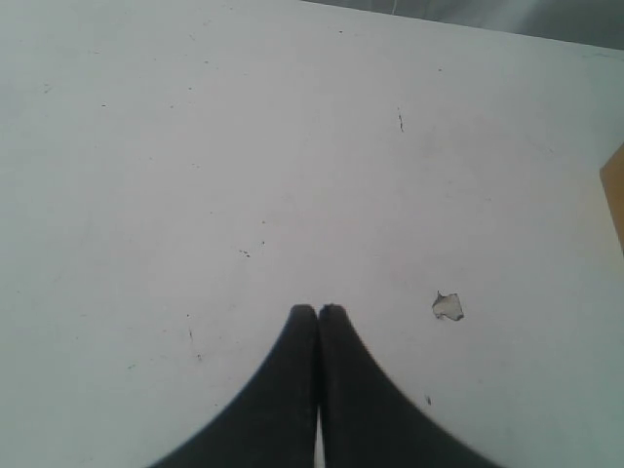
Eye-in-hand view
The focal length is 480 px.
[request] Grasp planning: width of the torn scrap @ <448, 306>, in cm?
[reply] 1.9
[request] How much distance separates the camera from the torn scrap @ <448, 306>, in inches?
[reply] 12.1
